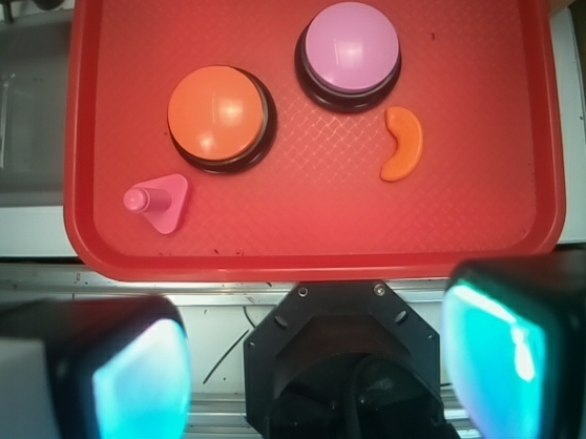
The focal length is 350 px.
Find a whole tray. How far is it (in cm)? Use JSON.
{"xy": [312, 249], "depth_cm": 28.6}
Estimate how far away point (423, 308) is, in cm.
28.8
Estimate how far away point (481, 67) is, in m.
0.301
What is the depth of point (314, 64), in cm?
26.1
